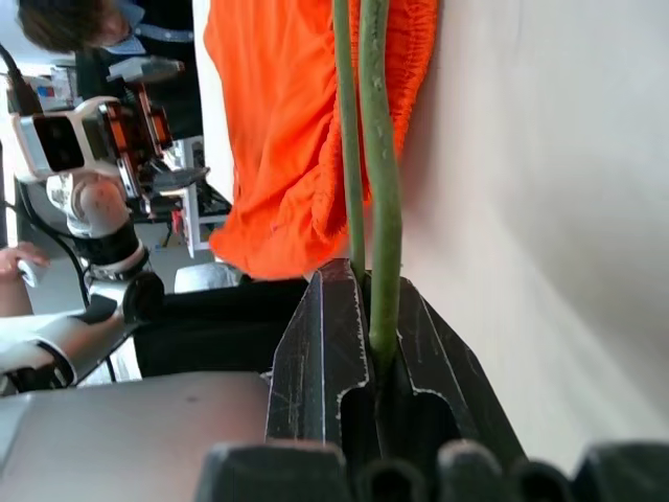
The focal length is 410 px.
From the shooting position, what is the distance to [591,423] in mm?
108

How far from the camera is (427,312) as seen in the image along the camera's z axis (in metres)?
0.071

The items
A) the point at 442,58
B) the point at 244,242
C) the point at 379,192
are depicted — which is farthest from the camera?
the point at 244,242

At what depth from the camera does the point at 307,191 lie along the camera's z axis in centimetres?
21.0

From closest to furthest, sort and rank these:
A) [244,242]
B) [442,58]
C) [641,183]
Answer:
[641,183], [442,58], [244,242]

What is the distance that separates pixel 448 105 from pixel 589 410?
0.105 meters

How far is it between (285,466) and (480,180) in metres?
0.116

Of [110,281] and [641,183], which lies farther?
[110,281]

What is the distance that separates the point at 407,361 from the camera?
0.062 m

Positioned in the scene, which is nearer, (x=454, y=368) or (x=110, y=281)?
(x=454, y=368)

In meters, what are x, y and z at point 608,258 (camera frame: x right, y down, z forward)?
(0.067, 0.002, 0.098)

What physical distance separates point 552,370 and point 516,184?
0.181 feet

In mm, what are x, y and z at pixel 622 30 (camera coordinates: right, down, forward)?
(65, -48, 90)

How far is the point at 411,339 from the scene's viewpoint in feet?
0.215

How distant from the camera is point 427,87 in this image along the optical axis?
0.515ft

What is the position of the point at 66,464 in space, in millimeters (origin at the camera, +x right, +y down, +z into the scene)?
(-155, 126, 241)

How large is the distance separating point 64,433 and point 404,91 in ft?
0.938

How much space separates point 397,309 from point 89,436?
0.904 ft

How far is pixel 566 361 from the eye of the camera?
0.113 m

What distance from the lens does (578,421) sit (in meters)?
0.112

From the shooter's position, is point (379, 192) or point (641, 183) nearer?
point (379, 192)

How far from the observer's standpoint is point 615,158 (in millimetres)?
94
